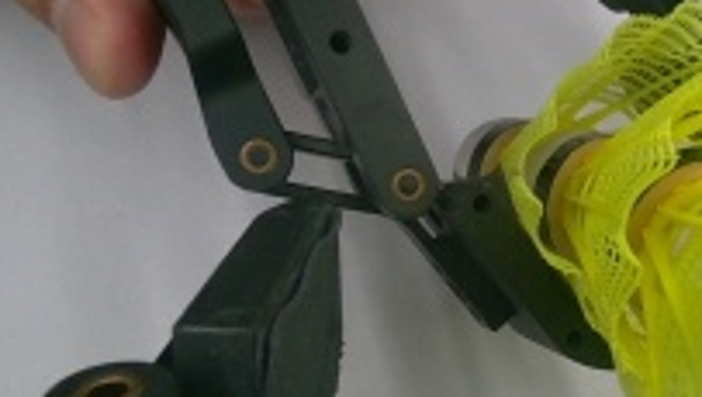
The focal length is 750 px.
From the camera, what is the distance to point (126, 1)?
109mm

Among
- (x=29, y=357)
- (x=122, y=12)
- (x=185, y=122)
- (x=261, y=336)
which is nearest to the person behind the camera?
(x=261, y=336)

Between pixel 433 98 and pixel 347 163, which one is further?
pixel 433 98

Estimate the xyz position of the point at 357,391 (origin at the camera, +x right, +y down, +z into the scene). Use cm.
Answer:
(0.2, 4.6, 17.9)

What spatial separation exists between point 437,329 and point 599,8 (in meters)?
0.115

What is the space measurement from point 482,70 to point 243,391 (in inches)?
6.43

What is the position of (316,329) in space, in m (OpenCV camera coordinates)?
(-0.003, 0.015, 0.084)

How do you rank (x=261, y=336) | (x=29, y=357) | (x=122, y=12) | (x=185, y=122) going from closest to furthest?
(x=261, y=336) → (x=122, y=12) → (x=29, y=357) → (x=185, y=122)

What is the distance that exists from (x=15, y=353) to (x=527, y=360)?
4.68 inches

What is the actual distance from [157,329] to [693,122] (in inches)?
5.21

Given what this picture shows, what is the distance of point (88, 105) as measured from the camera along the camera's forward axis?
209mm

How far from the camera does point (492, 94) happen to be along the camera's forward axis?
0.695 ft

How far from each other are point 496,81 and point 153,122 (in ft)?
0.309

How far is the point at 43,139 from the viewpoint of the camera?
0.204m

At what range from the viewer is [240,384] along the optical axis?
0.069 meters

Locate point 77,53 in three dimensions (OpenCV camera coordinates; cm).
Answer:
(-3.7, -2.0, 11.2)

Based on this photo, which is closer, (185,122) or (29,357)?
(29,357)

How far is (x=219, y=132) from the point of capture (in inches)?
4.23

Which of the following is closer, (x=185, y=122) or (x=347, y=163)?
(x=347, y=163)

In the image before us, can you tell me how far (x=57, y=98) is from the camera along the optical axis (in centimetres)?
20.9

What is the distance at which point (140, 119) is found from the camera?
20.7 centimetres

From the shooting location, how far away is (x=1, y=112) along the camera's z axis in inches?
8.15

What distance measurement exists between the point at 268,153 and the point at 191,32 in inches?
0.75
